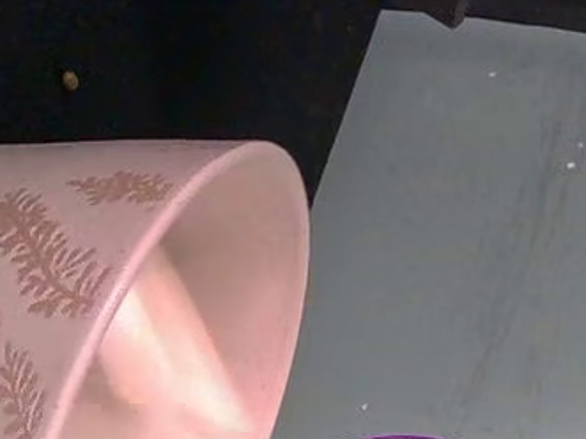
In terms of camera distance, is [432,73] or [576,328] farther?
[432,73]

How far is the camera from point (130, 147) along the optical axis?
0.150 m

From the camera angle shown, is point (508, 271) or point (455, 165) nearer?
point (508, 271)

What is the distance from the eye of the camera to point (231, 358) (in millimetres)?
222

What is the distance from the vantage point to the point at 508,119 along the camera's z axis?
2.619 feet

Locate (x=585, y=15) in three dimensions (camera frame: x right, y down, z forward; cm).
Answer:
(30.5, -21.3, 72.5)

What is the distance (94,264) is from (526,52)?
79.5 centimetres

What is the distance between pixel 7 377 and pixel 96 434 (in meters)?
0.113

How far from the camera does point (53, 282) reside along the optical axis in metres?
0.118

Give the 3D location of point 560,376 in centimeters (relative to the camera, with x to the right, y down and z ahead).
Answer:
(27.9, 16.3, 69.5)

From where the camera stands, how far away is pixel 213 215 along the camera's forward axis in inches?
7.64

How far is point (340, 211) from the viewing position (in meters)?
0.802

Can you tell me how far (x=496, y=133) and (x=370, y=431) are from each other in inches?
14.35

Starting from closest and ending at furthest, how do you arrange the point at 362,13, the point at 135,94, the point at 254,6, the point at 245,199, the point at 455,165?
the point at 245,199
the point at 135,94
the point at 254,6
the point at 362,13
the point at 455,165

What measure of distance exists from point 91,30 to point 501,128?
2.133 feet

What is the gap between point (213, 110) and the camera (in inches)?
12.25

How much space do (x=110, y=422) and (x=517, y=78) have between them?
71.2cm

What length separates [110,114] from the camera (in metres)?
0.240

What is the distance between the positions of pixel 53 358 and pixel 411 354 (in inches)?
25.86

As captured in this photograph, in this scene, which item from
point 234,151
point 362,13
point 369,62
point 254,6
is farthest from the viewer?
point 369,62

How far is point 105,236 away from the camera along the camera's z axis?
122 millimetres

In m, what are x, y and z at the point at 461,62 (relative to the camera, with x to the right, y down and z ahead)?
(0.201, -0.185, 0.834)

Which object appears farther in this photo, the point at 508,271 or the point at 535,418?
the point at 508,271
